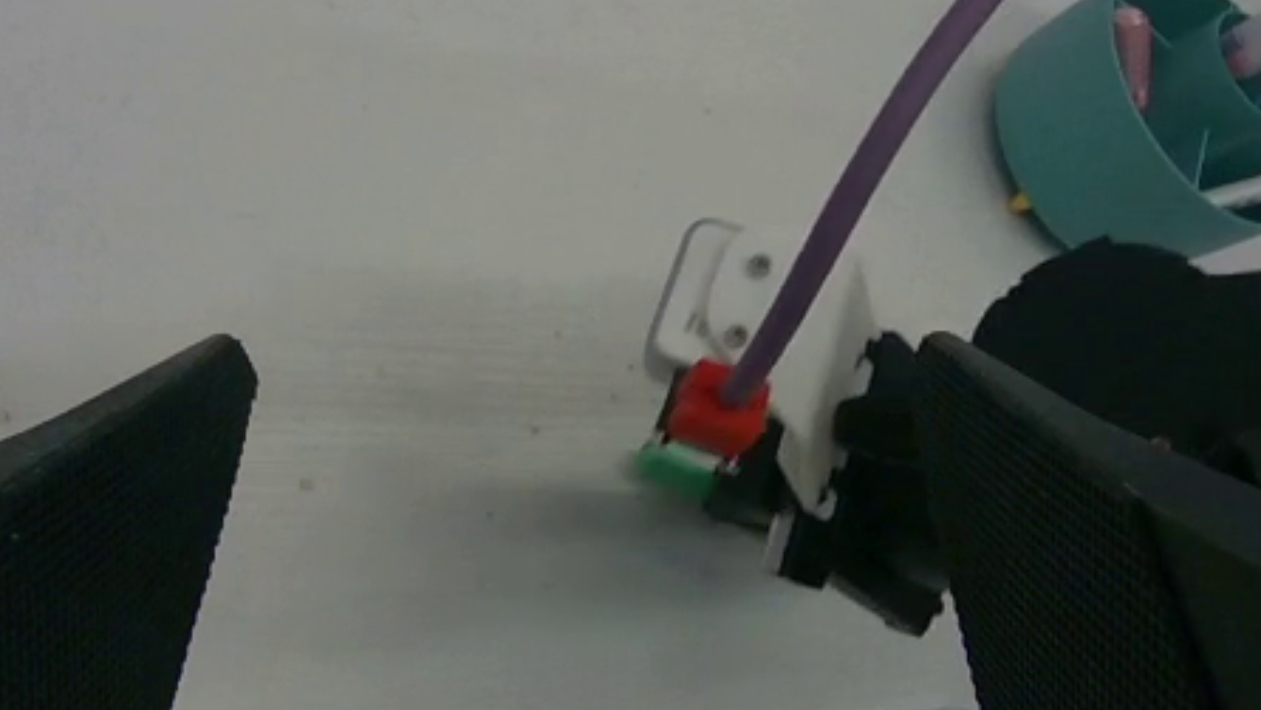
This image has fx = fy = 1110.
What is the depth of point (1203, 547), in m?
0.079
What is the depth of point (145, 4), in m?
0.395
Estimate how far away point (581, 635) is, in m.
0.387
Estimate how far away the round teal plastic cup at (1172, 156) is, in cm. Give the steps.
True size ≈ 13.9 cm
Opposite edges: (1072, 6), (1231, 243)
Size in the image = √((1231 − 1072)² + (243 − 6)²) = 285 px
Distance = focal length × true size / size in the image = 1110 × 13.9 / 285 = 54.1 cm
